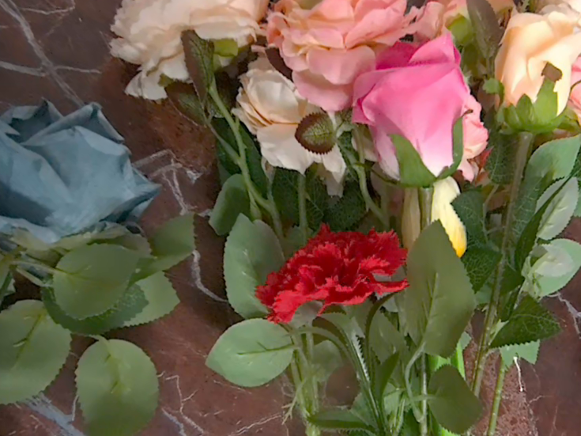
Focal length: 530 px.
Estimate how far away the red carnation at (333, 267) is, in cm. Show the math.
Physical span ≈ 7.0 cm
Edge pixels: (258, 289), (402, 248)
Span in the image = sqrt((402 - 258)^2 + (289 - 248)^2) = 150 px
Depth = focal length * physical span / span in the image = 530 * 7.0 / 150 = 24.7 cm
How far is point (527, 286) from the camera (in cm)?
30.1
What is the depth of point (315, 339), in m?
0.295
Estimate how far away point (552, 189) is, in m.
0.330
